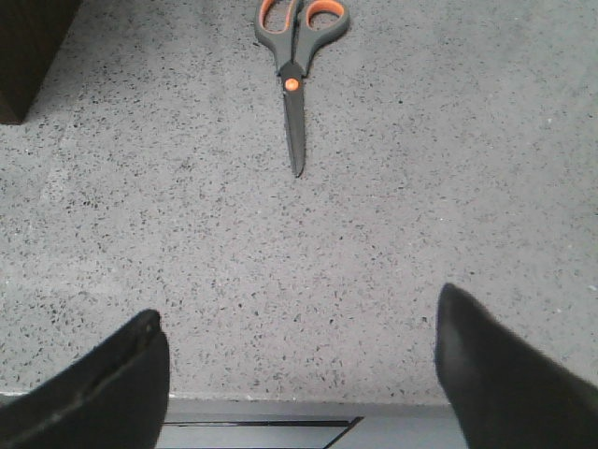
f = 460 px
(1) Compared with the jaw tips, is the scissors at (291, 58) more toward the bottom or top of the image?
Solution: Top.
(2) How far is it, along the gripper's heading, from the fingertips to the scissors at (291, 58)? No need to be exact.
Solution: Roughly 11 inches.
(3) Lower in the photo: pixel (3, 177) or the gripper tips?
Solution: The gripper tips.
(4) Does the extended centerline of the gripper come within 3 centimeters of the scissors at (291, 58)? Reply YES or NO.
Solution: NO.
